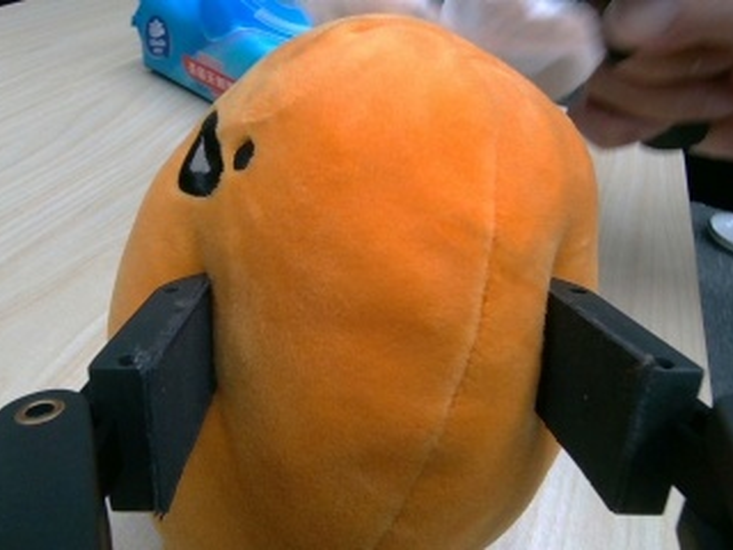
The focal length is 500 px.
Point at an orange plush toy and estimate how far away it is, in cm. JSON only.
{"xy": [372, 195], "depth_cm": 7.3}
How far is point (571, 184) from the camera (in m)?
0.087
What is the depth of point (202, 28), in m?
0.312
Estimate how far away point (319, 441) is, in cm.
7.5
